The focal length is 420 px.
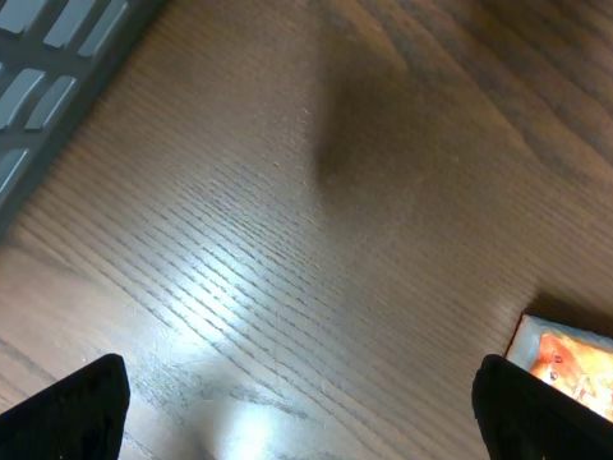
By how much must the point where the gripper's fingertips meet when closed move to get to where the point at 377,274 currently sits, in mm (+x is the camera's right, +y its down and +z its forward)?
(40, -11, 125)

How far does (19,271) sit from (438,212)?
0.756 ft

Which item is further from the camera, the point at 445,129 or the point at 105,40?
the point at 445,129

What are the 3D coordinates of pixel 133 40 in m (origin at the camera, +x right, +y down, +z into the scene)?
(-0.084, -0.092, 0.199)

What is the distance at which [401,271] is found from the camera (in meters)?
0.219

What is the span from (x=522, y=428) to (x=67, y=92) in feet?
0.613

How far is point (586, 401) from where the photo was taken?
19.6cm

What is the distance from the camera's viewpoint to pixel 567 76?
0.655 feet

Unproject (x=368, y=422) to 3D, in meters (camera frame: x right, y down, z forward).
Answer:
(0.035, 0.109, 0.235)

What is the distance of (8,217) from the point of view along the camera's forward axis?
21.6cm

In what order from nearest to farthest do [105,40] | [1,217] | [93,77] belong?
[105,40] < [93,77] < [1,217]

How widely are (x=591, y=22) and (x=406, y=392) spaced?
8.13 inches

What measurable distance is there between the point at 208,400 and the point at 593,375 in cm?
19.7

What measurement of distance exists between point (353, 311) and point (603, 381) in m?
0.120

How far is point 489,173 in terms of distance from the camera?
0.209m

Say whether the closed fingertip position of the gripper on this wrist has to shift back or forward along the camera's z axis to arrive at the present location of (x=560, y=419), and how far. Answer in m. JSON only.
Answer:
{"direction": "back", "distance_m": 0.028}

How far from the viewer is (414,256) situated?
0.714ft

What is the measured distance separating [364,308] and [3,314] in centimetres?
20.5

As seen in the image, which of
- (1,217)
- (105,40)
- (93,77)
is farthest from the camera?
(1,217)

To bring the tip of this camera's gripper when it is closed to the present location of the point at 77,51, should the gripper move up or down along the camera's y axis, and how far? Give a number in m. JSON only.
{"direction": "up", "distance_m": 0.099}

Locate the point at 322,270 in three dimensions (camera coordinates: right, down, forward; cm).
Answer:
(0.8, 2.1, 22.1)

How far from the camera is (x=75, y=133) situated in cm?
21.2

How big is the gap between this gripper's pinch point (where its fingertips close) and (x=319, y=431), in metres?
0.164

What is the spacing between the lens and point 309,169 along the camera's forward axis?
0.211 metres

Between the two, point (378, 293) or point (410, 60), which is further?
point (378, 293)

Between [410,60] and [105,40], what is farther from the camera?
[410,60]

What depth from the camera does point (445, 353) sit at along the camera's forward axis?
0.743 ft
